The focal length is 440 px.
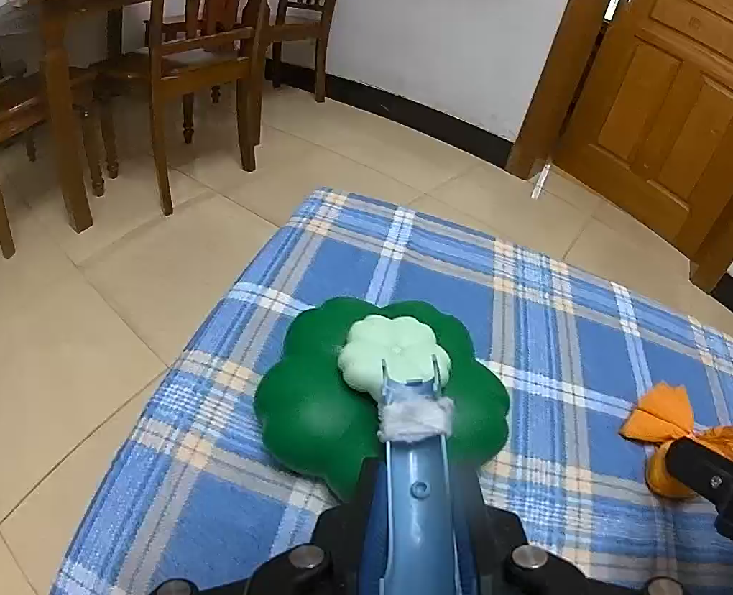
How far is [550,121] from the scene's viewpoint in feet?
5.230

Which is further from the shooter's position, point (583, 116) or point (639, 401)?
point (583, 116)

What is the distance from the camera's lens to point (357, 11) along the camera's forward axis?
5.706 feet

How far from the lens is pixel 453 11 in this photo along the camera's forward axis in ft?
4.957

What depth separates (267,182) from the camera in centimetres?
140.7

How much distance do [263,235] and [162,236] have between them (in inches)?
11.60

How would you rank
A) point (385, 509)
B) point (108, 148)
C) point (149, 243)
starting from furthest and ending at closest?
point (108, 148) → point (149, 243) → point (385, 509)

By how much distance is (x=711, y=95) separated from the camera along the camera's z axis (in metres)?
1.216

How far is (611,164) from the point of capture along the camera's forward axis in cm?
167.6

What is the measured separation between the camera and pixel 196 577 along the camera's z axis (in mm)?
116

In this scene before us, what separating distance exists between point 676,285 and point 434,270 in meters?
1.556

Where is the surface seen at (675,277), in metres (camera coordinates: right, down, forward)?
(1.159, -0.114, 1.388)

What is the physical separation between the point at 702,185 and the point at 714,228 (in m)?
0.187

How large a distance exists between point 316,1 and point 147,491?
7.184 feet

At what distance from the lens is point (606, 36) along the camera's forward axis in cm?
144.2

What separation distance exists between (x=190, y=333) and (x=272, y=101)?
148.3 cm

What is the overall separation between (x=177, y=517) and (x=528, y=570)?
12.1 cm

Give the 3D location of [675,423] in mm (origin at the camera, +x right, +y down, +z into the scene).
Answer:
(148, 57, 168)

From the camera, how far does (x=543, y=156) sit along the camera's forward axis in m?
1.758

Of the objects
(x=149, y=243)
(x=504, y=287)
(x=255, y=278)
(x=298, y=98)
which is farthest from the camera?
(x=298, y=98)

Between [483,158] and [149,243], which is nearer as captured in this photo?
[149,243]

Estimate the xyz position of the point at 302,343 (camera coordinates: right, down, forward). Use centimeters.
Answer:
(-2.4, 1.7, 16.4)

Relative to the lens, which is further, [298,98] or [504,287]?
[298,98]
